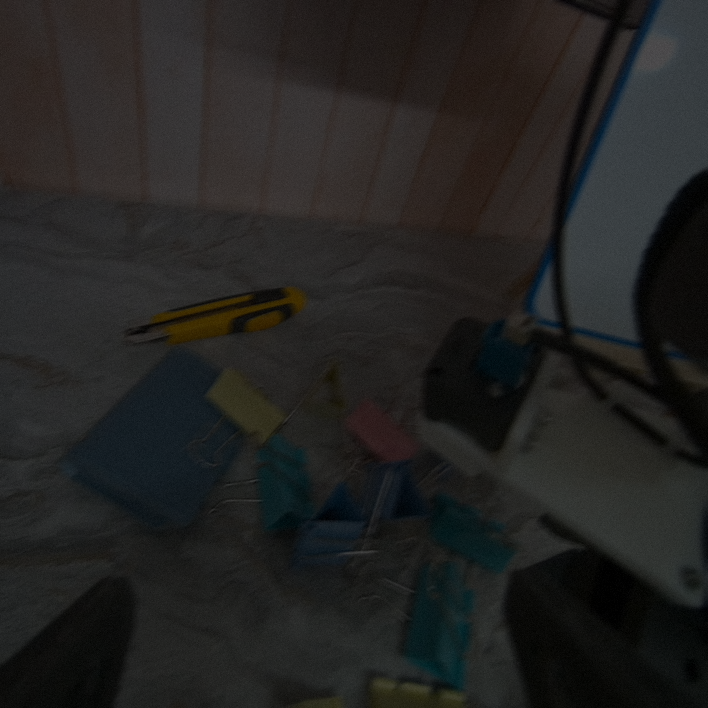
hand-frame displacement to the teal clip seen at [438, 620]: Right: 0.064m, down: 0.126m, forward: 0.070m
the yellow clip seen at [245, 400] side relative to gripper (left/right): Left
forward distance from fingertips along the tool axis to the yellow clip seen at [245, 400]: 0.160m
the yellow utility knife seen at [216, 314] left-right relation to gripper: Left
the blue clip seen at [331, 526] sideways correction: Right: 0.006m
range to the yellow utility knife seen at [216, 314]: 0.321m
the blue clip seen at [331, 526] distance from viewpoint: 0.202m
